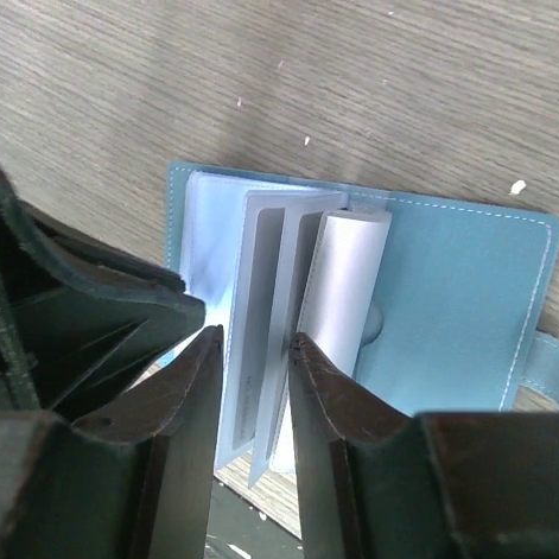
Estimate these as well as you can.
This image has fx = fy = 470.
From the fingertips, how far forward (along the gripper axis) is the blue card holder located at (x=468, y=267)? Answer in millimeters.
about 30 millimeters
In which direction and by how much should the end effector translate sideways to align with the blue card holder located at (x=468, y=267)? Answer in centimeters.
right: 7.7 centimeters
